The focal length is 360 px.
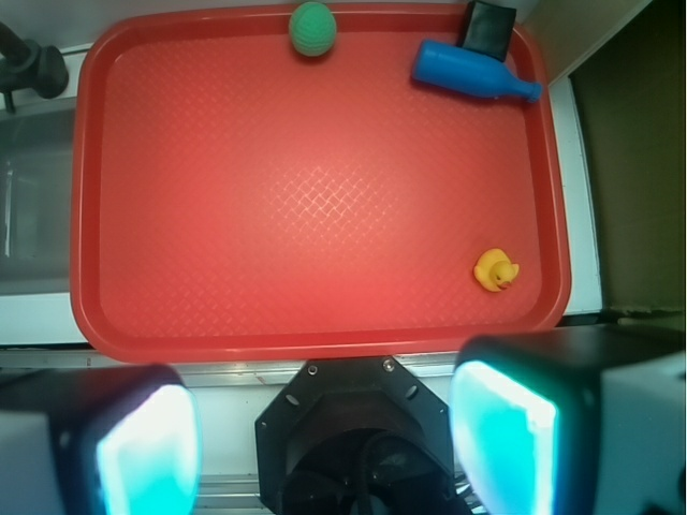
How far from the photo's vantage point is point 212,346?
0.913ft

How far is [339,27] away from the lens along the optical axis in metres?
0.309

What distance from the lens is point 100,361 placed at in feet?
0.946

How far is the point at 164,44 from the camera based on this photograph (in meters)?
0.310

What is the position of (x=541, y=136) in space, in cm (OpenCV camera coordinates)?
(18.5, -10.8, 29.4)

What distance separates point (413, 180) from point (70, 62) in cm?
33.9

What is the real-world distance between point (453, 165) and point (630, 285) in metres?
0.181

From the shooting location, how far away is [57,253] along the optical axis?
295mm

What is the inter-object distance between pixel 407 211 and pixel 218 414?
0.757 feet

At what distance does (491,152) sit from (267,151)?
0.195 metres

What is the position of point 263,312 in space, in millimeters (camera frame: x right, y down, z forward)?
(-52, 41, 291)

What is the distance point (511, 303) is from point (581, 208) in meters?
0.112

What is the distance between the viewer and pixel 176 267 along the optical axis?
29.3 cm

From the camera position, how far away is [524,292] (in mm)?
296

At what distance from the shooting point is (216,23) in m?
0.301

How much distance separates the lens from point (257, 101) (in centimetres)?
30.6

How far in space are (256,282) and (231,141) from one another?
12.4cm

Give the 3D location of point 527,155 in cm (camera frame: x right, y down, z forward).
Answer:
(17.8, -9.5, 30.5)
